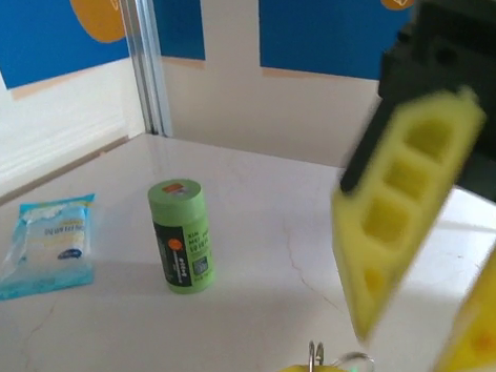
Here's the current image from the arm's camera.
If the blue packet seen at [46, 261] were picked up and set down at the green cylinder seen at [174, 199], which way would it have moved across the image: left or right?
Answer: right
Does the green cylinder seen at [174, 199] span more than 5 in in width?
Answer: no
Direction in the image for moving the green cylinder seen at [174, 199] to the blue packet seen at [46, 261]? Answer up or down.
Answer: down
